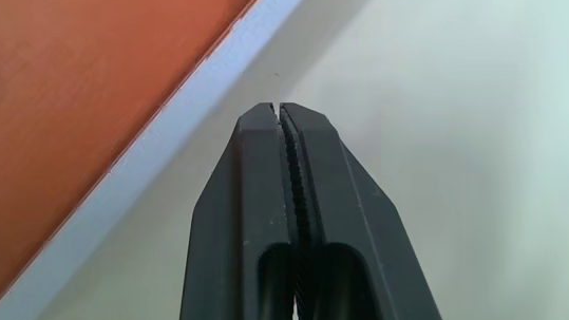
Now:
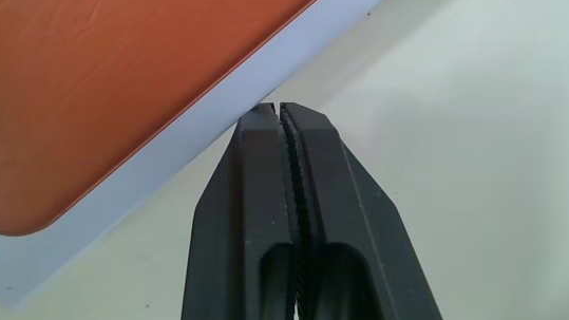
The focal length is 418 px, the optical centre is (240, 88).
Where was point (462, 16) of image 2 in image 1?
[351, 56]
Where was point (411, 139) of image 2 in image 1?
hidden
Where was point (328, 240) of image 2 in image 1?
on the gripper
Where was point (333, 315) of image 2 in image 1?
on the gripper
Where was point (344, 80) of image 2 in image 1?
hidden
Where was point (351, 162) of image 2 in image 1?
on the gripper
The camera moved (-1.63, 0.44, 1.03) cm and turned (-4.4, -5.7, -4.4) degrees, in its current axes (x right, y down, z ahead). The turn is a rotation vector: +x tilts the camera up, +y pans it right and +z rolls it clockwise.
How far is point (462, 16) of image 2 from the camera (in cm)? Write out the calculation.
Match in image 1: (351, 56)
Lens distortion: small
Corrected for the turn = (351, 56) rotated by (4.4, 5.7, 4.4) degrees = (402, 33)
Shift in x = 402 − 462 = -60 px
Pixels from centre = 402 − 240 = 162 px
Depth = (focal length × move right − pixels from centre × move ahead) / shift = (418 × (-1.63) − 162 × 1.03) / (-60) = (-681.34 − 166.86) / (-60) = -848.2 / (-60) = 14.1 cm
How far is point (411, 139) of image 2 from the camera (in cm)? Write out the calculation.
Match in image 1: hidden, so can't triangulate
Depth ≈ 13.0 cm
